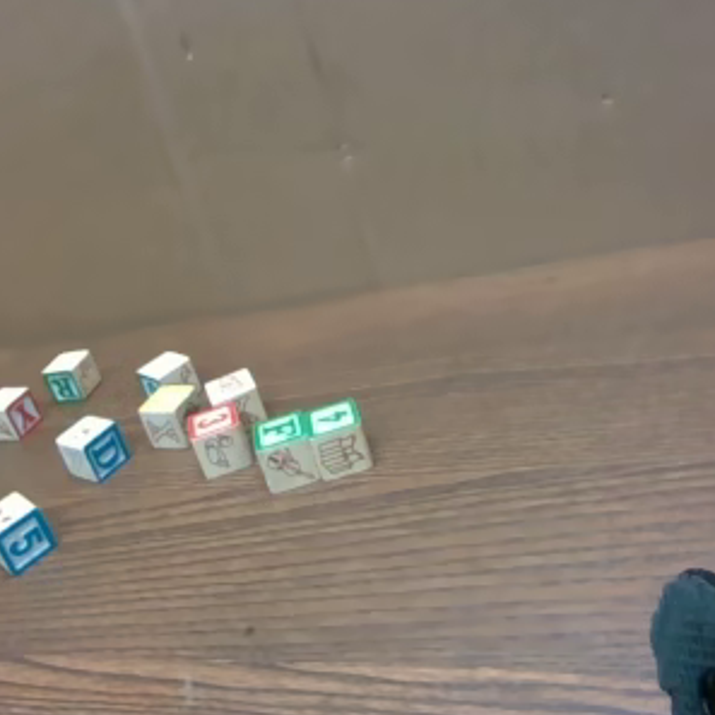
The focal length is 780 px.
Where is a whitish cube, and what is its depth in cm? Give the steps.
Pixel: (285, 456)
Endpoints: (278, 420), (295, 487)
Size in pixels = sqrt((295 - 278)**2 + (487 - 420)**2) = 69 px
Physical size ~ 3.9 cm
Depth = focal length * physical size / size in pixels = 780 * 3.9 / 69 = 44.1 cm
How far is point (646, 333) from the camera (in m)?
0.471
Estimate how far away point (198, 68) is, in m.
0.614
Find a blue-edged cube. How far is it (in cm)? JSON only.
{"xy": [13, 528], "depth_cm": 44.0}
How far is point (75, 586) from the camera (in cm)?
41.9
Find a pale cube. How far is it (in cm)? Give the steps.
Pixel: (215, 429)
Endpoints: (210, 411), (230, 470)
Size in pixels = sqrt((230 - 210)**2 + (470 - 411)**2) = 62 px
Physical size ~ 3.8 cm
Depth = focal length * physical size / size in pixels = 780 * 3.8 / 62 = 47.8 cm
